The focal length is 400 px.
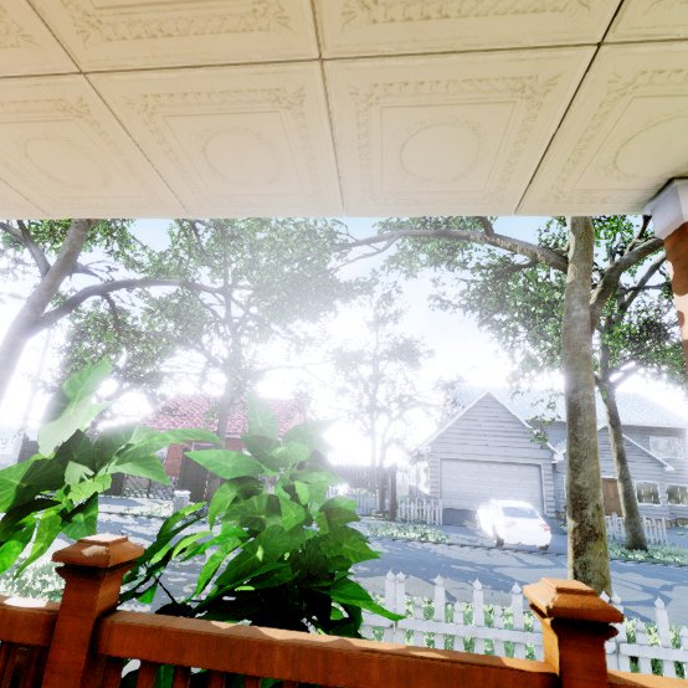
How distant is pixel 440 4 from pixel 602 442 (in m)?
29.1

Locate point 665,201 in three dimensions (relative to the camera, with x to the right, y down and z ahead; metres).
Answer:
(1.67, -0.74, 2.10)

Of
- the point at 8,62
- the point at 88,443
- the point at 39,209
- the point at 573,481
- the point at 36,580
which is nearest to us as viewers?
the point at 8,62

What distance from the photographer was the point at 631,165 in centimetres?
196

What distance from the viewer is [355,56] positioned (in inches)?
60.6

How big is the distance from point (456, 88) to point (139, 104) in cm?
138

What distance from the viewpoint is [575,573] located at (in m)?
5.98

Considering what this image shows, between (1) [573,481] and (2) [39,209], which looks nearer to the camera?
(2) [39,209]

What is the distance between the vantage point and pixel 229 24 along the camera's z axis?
1.44 m

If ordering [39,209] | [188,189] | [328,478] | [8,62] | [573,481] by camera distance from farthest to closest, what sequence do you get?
1. [573,481]
2. [328,478]
3. [39,209]
4. [188,189]
5. [8,62]

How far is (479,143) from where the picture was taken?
1.88 meters

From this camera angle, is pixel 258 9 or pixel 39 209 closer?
pixel 258 9

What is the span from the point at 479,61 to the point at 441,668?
1.89 metres

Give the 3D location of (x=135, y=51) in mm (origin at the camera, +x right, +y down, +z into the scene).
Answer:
(-809, -1135, 1556)

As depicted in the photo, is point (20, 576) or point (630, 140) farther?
point (20, 576)

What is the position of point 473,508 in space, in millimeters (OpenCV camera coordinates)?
(6485, 8261, 19835)

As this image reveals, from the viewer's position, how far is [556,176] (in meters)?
2.06

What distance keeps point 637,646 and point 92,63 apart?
568 cm

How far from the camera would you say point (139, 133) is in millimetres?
1945

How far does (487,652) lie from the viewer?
17.1 ft

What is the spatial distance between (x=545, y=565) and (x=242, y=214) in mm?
13255

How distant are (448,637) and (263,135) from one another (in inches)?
261

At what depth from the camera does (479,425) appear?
68.7 feet
